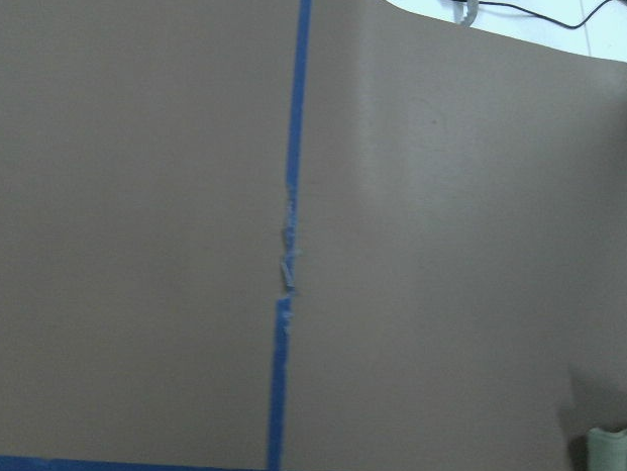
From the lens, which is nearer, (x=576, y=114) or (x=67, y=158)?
(x=67, y=158)

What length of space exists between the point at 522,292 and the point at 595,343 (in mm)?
70

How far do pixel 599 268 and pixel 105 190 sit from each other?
427 mm

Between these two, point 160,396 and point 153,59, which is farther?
point 153,59

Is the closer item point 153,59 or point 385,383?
point 385,383

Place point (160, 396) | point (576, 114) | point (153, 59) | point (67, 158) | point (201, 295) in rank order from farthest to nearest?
1. point (576, 114)
2. point (153, 59)
3. point (67, 158)
4. point (201, 295)
5. point (160, 396)

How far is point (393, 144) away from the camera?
43.1 centimetres

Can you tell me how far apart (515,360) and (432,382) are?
71mm

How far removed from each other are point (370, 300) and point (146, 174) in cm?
21.5

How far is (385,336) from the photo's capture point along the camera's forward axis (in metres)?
0.373

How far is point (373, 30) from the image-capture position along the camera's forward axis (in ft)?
1.546

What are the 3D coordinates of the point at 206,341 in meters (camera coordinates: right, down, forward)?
(-0.082, 0.081, 0.358)

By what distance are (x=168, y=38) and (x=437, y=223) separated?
0.302m

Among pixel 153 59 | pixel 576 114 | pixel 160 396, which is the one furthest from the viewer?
pixel 576 114

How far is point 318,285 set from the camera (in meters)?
0.381

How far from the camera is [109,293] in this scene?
14.33 inches

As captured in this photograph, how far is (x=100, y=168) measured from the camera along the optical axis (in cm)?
39.6

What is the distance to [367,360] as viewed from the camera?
1.200 ft

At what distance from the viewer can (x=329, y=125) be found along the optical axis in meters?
0.431

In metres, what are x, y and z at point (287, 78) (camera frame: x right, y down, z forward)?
(-0.025, -0.148, 0.442)

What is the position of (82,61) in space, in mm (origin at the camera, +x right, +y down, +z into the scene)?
(-209, -158, 423)

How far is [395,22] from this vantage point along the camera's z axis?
1.566 feet

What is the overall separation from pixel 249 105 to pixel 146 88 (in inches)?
3.66
